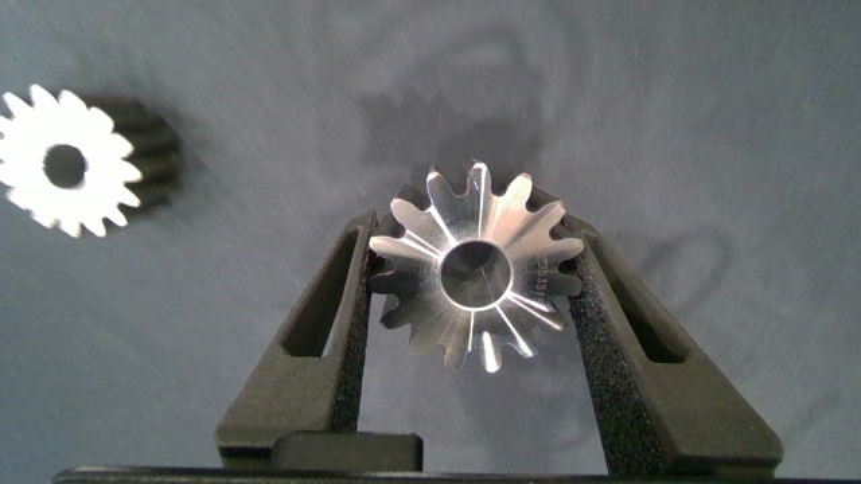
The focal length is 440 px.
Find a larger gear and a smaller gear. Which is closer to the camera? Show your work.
Larger gear: pixel (474, 281), depth ≈ 10.9 cm
Smaller gear: pixel (88, 155), depth ≈ 13.3 cm
Comparison: 10.9 < 13.3
Closer: larger gear
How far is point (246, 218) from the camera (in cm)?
15.9
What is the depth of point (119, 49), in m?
0.143
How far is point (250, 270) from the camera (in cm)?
16.4
